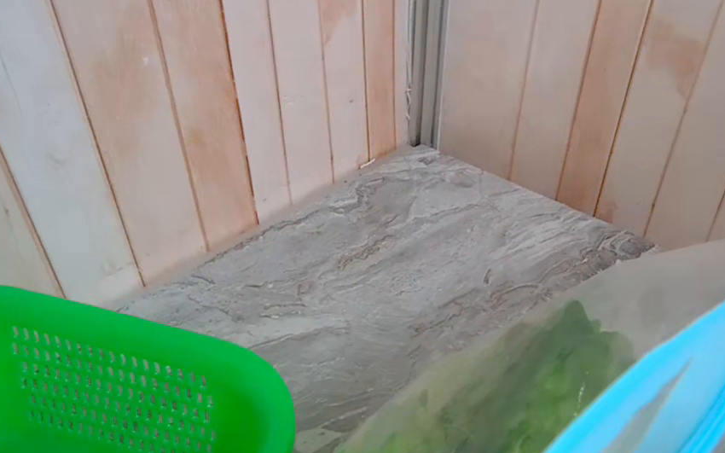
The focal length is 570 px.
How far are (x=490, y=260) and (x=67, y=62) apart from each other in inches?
14.79

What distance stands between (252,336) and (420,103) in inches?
16.22

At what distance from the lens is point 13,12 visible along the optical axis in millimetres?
431

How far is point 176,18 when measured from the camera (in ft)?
1.69

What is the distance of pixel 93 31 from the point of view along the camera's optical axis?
0.47 metres

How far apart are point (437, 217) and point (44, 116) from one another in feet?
1.16

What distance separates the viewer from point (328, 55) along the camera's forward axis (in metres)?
0.65

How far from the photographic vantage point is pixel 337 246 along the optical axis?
0.58m

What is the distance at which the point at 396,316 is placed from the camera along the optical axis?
500 mm

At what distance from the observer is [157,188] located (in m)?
0.55

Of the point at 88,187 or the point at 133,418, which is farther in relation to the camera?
the point at 88,187

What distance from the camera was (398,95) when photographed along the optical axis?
762 mm

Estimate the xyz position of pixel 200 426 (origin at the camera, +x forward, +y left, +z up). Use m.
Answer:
(0.349, 0.092, -0.112)

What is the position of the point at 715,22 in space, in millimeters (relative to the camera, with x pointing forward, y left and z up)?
(537, -350, 189)

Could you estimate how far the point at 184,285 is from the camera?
0.54m

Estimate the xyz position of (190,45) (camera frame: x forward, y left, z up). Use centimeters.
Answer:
(53.2, 13.8, 13.9)

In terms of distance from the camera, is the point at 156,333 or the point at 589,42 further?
the point at 589,42

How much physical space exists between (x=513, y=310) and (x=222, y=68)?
0.33 meters

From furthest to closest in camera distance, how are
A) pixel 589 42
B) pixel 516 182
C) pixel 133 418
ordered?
pixel 516 182 > pixel 589 42 > pixel 133 418

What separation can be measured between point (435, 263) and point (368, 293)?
0.256 feet

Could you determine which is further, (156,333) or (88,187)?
(88,187)

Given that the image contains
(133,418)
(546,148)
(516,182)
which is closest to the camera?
(133,418)

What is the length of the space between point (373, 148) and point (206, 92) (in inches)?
9.82
